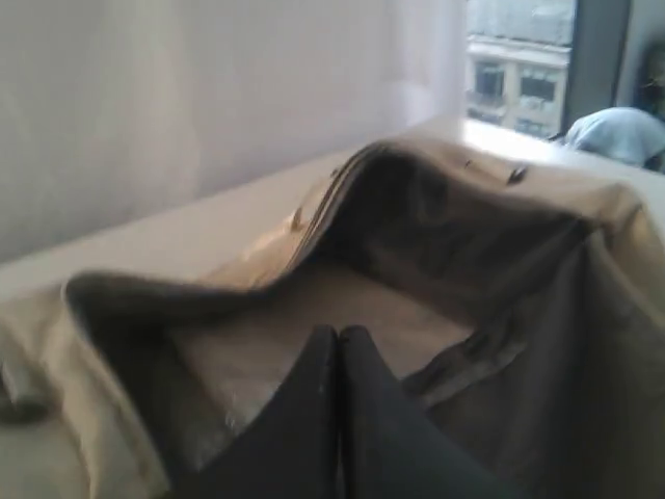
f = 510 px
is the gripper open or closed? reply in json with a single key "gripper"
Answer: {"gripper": "closed"}
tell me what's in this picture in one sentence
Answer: a dark gripper is pointed at a large tan cloth item lying open on a pale surface, with a window showing a building outside in the background.
Work out how far the spot at (x=150, y=451) is from the camera's viewpoint.
Answer: Approximately 0.246 m.
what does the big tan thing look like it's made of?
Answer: some kind of fabric
